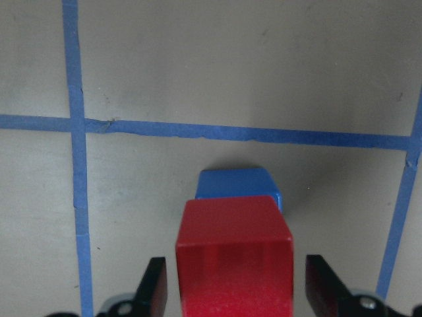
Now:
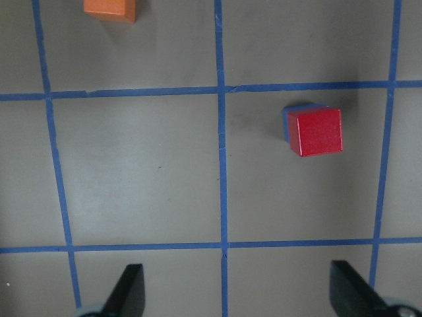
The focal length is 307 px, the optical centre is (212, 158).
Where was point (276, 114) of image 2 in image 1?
[187, 182]
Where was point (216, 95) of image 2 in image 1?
[68, 135]
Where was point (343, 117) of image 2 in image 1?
[316, 197]
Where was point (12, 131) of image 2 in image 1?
out of view
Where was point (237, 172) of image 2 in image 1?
[113, 278]
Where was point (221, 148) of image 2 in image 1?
[80, 235]
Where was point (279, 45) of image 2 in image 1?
[195, 48]
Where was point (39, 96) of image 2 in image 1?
out of view
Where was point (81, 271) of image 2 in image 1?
out of view
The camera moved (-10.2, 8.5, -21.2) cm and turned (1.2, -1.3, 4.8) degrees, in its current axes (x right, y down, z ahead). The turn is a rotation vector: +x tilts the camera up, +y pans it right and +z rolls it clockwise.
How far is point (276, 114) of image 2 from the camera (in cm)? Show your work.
Match in image 1: (187, 182)
Lens distortion: small
Corrected for the turn = (187, 182) rotated by (-1.2, 1.3, -4.8) degrees = (196, 190)
Shift in x = 196 - 276 = -80 px
Pixels from centre = 196 - 212 = -16 px
Depth = (focal length · move right - pixels from centre · move ahead) / shift = (307 · (-10.2) - (-16) · (-21.2)) / (-80) = (-3131.4 - 339.2) / (-80) = -3470.6 / (-80) = 43.4 cm
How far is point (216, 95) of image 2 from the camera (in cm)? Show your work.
Match in image 1: (68, 135)
Lens distortion: small
Corrected for the turn = (68, 135) rotated by (-1.2, 1.3, -4.8) degrees = (75, 153)
Shift in x = 75 - 216 = -141 px
Pixels from centre = 75 - 212 = -137 px
Depth = (focal length · move right - pixels from centre · move ahead) / shift = (307 · (-10.2) - (-137) · (-21.2)) / (-141) = (-3131.4 - 2904.4) / (-141) = -6035.8 / (-141) = 42.8 cm
